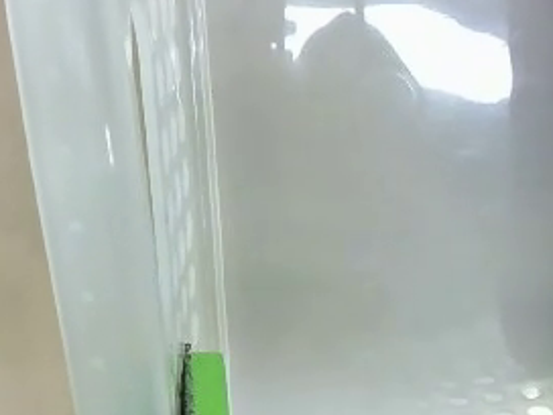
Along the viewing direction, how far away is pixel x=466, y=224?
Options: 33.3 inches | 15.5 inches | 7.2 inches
7.2 inches

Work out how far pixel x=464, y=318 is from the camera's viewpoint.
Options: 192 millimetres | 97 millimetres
192 millimetres

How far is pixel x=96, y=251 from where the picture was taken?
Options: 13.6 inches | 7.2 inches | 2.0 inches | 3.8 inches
3.8 inches

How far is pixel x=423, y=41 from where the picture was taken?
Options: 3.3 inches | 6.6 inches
6.6 inches

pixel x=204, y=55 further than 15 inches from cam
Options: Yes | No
No

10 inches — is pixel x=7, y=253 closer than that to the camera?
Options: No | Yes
Yes

